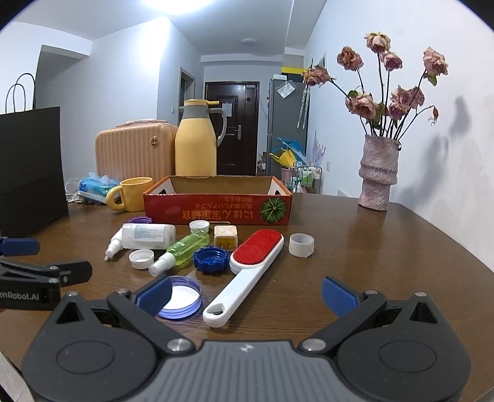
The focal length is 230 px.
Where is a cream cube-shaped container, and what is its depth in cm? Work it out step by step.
Position in the image: (226, 236)
Endpoints: (214, 237), (237, 237)
Size in the image = 237 - 214 = 23 px
Real size ≈ 4.0 cm
Distance = focal length * real size / size in the image = 230 * 4.0 / 23 = 40.0 cm
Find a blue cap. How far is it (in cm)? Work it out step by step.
Position in the image: (211, 260)
Endpoints: (193, 260), (228, 260)
Size in the image = 228 - 193 = 35 px
Real size ≈ 5.4 cm
Distance = focal length * real size / size in the image = 230 * 5.4 / 35 = 35.5 cm
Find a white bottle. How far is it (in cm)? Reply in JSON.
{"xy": [148, 236], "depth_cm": 34.7}
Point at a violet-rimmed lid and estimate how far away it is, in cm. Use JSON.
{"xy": [181, 297], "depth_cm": 27.8}
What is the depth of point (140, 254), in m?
0.350
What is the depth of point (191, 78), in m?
3.629
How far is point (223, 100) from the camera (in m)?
4.409
